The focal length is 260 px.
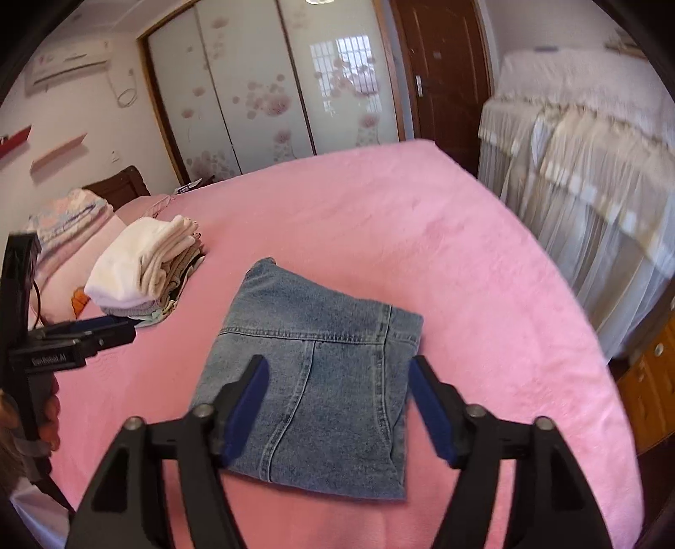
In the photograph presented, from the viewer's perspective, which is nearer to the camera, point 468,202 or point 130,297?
point 130,297

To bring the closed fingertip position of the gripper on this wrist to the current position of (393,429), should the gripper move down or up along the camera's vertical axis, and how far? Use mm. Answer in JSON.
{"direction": "down", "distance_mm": 118}

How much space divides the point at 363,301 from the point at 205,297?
1.219 feet

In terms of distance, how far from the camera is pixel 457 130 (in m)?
2.125

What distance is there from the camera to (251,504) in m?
0.213

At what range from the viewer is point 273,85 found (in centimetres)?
151.4

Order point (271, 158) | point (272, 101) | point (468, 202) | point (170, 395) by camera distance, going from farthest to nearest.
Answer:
point (271, 158) → point (272, 101) → point (468, 202) → point (170, 395)

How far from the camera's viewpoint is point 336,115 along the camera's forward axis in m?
1.684

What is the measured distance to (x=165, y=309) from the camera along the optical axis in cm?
50.1

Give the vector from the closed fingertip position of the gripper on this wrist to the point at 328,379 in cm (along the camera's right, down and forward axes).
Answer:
(-1.3, 7.8, 18.6)

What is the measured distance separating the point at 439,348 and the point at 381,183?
641 millimetres

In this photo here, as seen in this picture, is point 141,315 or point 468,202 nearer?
point 141,315

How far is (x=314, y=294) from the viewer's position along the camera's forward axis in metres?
0.404

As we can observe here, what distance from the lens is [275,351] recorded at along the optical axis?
0.356 meters

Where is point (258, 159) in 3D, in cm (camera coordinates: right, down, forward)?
(-69.4, -113.4, 197.2)

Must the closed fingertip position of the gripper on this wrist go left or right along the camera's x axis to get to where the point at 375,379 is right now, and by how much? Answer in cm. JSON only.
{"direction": "right", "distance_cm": 4.3}

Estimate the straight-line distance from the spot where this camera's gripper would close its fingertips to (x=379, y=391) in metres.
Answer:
0.182

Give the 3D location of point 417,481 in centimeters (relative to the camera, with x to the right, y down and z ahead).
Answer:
(8.3, 20.0, 20.7)

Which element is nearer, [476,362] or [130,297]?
[476,362]

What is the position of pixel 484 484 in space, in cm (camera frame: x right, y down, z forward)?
(3.9, 5.2, 4.6)

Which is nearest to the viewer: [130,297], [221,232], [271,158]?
[130,297]

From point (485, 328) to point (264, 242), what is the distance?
1.816 ft

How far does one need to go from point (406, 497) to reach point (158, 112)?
2.901 meters

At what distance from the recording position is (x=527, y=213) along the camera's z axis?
3.100 feet

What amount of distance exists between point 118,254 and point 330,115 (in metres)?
1.821

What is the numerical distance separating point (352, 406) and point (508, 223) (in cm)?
52.0

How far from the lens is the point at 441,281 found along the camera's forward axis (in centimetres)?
41.2
